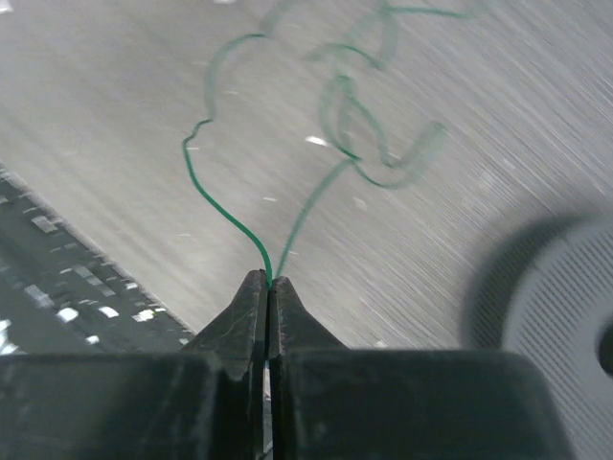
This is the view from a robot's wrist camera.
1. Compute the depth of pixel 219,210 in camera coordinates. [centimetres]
34.7 centimetres
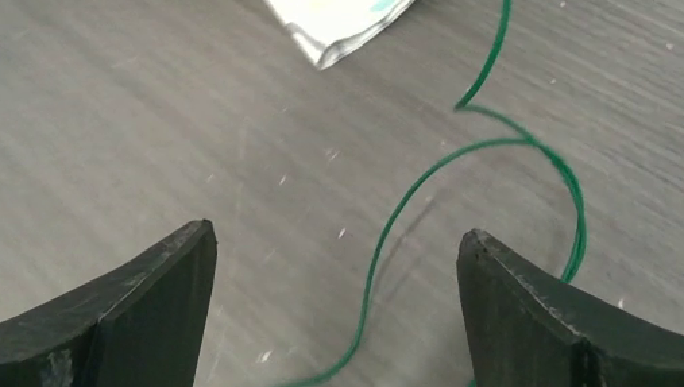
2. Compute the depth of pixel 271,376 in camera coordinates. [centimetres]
22.4 centimetres
